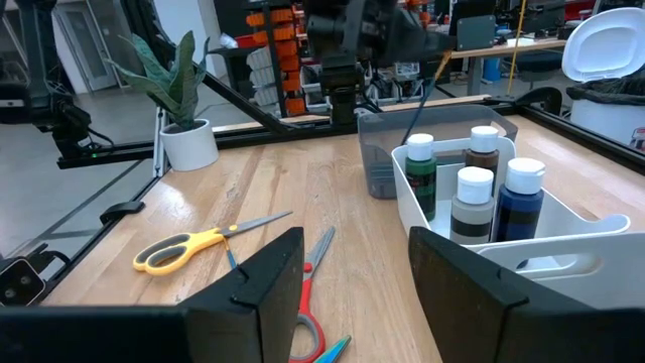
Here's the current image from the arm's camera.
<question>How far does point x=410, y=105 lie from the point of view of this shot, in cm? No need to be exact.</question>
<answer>It's roughly 81 centimeters from the lens.</answer>
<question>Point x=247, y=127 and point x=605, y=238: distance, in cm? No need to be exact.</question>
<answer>I'd say 68 centimeters.</answer>
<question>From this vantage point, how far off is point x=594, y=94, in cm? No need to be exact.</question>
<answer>Its depth is about 160 centimeters.</answer>
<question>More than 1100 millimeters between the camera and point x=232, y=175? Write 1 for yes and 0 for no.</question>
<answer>0</answer>
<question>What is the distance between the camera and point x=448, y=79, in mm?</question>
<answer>3595 millimeters from the camera.</answer>
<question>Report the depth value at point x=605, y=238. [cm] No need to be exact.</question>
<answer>Approximately 21 centimeters.</answer>
